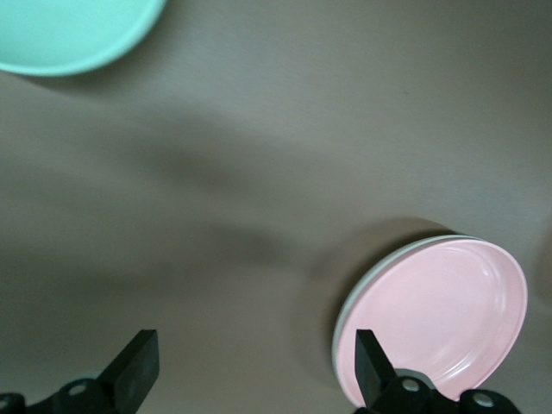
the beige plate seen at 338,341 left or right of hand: right
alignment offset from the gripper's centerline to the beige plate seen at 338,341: right 63mm and down 64mm
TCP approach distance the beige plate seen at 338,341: 126mm
